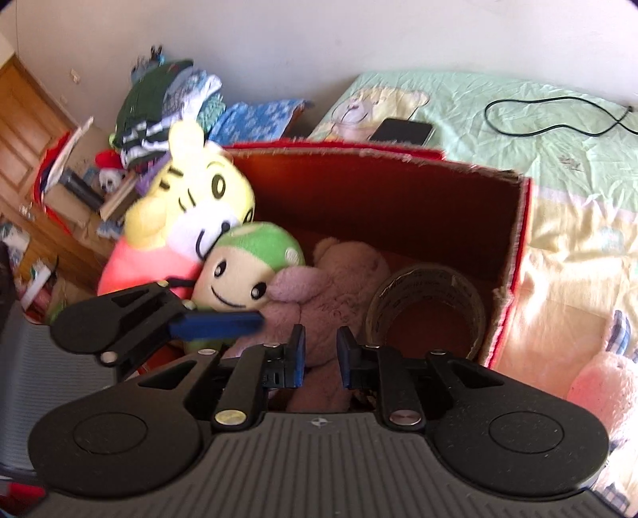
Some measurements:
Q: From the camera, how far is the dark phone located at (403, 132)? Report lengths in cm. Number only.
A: 34.9
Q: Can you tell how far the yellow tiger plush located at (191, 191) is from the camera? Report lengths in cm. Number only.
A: 20.0
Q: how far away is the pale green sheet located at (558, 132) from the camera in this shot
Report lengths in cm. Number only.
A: 26.7
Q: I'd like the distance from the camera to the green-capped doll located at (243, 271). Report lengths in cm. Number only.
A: 20.0
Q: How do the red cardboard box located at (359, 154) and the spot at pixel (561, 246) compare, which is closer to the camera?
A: red cardboard box located at (359, 154)
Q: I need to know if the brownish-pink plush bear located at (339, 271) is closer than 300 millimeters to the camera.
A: yes
